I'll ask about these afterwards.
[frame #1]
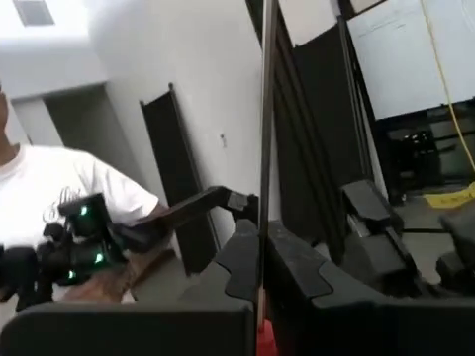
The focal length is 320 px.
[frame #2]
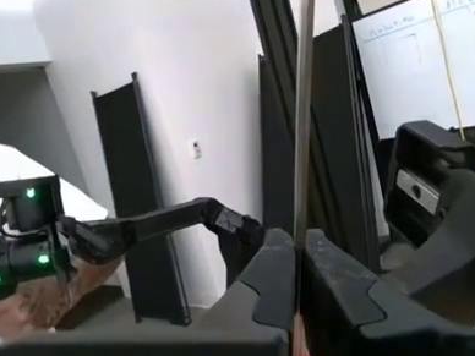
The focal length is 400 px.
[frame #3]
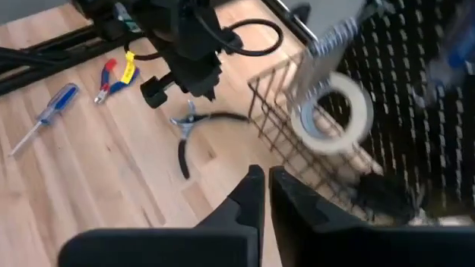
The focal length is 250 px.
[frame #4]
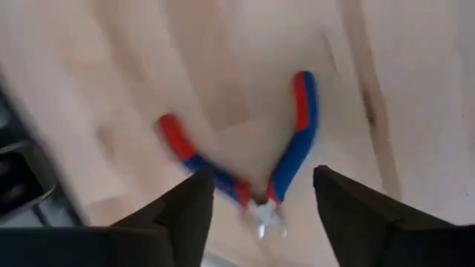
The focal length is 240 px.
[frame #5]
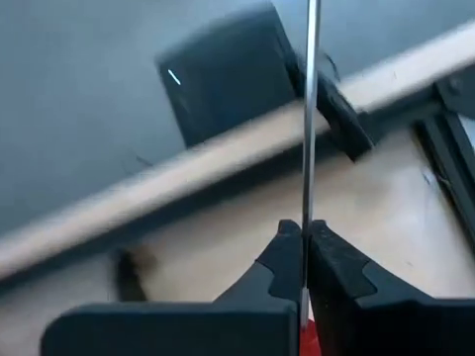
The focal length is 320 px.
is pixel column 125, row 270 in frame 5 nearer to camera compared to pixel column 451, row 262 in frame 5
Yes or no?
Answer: No.
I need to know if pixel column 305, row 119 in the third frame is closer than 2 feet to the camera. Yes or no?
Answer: Yes.
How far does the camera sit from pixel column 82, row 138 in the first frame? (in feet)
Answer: 10.8 feet.
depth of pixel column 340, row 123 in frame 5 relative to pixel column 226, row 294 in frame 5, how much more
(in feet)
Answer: 0.4 feet.
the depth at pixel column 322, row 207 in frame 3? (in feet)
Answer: 0.2 feet.
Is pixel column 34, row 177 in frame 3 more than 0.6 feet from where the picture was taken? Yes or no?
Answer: Yes.
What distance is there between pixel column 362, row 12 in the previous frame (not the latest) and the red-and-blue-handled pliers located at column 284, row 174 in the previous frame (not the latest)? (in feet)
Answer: 0.3 feet.
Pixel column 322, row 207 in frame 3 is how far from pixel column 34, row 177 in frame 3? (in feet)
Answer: 1.7 feet.
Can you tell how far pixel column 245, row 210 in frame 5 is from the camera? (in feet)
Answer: 0.7 feet.
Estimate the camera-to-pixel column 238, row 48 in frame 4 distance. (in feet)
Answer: 0.4 feet.
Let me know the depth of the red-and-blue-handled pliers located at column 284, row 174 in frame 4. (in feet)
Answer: 0.5 feet.
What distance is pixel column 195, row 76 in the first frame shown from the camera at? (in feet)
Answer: 9.0 feet.
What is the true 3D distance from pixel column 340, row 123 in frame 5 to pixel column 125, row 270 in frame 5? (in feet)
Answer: 0.6 feet.
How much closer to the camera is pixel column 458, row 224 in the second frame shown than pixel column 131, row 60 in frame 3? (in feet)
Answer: 1.3 feet.
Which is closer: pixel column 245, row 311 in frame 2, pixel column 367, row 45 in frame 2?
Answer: Pixel column 245, row 311 in frame 2.
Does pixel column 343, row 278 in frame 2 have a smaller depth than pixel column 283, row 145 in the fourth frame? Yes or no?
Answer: Yes.
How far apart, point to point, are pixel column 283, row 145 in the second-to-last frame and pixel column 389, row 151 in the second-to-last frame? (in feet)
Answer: 0.2 feet.
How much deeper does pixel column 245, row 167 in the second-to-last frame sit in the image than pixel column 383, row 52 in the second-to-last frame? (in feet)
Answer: 0.1 feet.
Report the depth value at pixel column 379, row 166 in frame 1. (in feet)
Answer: 9.5 feet.
